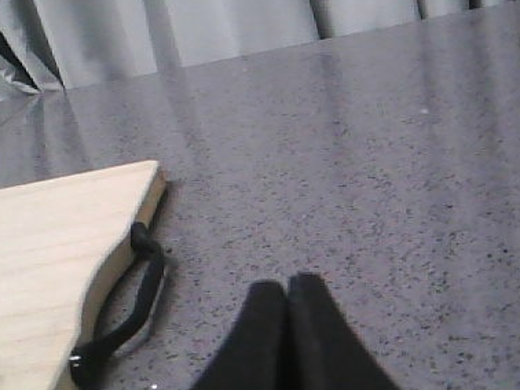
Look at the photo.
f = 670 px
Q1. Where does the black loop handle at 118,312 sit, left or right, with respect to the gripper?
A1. Left.

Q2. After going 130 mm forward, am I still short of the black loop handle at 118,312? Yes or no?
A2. Yes.

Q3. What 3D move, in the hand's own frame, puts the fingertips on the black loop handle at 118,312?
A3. 78 mm left, 112 mm down and 168 mm forward.

